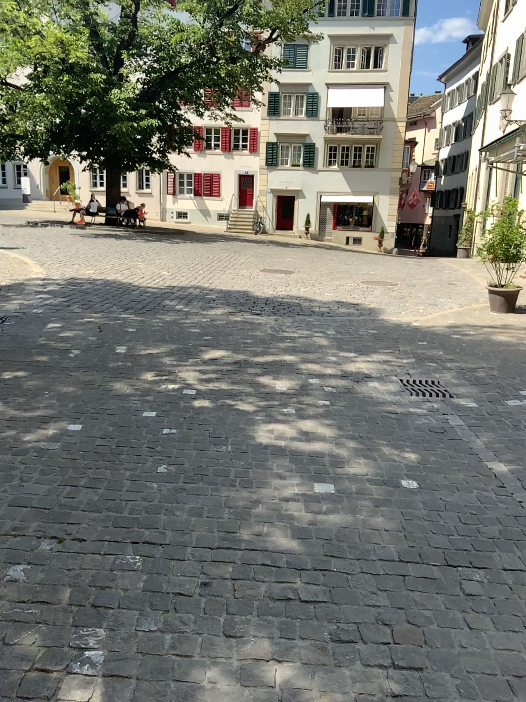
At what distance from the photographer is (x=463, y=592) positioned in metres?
2.26

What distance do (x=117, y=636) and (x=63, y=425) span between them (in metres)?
1.97

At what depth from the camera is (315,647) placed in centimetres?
192

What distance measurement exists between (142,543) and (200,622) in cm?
55

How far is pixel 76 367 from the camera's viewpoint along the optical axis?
4887 mm

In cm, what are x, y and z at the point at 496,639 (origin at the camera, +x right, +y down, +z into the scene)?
(80, 100, 203)

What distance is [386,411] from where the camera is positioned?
4.39 meters

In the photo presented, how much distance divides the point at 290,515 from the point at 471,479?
1159mm

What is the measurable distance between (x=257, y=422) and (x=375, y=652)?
219 cm

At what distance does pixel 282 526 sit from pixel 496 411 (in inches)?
98.4

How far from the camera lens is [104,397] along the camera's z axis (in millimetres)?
4234

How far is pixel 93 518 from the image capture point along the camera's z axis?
262 cm

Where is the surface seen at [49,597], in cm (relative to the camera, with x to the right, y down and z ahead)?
(-76, 88, 208)

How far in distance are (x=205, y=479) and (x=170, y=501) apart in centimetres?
30

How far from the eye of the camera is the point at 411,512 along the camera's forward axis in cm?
286

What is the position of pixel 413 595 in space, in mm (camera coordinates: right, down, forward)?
(568, 934, 2221)

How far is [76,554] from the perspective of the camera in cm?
235

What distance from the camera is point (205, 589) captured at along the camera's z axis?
85.8 inches
